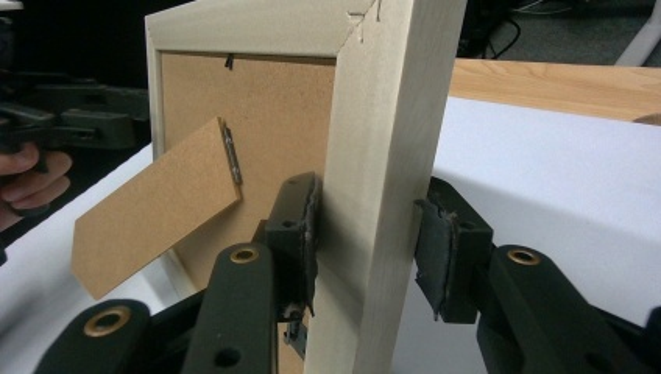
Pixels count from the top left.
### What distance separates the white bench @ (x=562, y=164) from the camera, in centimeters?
approx. 23.7 cm

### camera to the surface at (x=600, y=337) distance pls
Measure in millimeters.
approx. 49 mm

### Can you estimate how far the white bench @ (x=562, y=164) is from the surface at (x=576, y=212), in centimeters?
approx. 4.4 cm

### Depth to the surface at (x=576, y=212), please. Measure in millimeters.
approx. 209 mm

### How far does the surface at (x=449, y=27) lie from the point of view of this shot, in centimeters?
approx. 7.6 cm

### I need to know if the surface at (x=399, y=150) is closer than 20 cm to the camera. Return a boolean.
true

